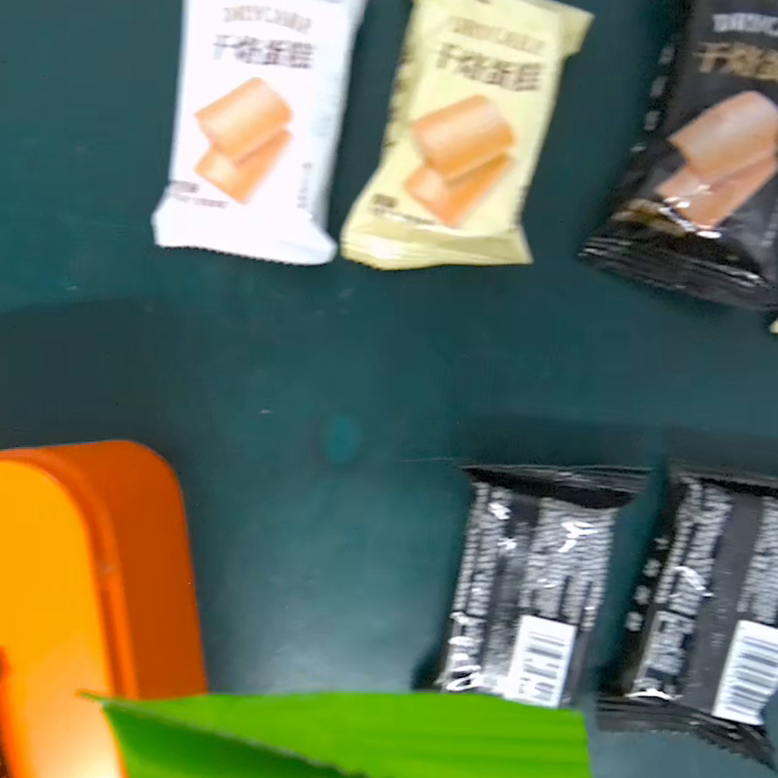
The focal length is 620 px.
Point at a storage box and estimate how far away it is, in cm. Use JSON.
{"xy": [12, 552], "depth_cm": 21.6}
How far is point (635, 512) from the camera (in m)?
0.193
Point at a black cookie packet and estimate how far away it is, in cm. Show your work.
Pixel: (530, 587)
Edges: (460, 568), (604, 590)
Size in the image = sqrt((604 - 460)**2 + (590 - 568)**2) = 146 px
True size ~ 4.1 cm
Depth = focal length * true size / size in the image = 620 * 4.1 / 146 = 17.4 cm
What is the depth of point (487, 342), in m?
0.197
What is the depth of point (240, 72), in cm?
19.0
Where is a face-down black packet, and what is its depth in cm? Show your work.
Pixel: (746, 534)
Edges: (689, 731), (766, 478)
Size in the image = sqrt((766 - 689)**2 + (731 - 478)**2) = 264 px
True size ~ 7.2 cm
Depth = focal length * true size / size in the image = 620 * 7.2 / 264 = 16.9 cm
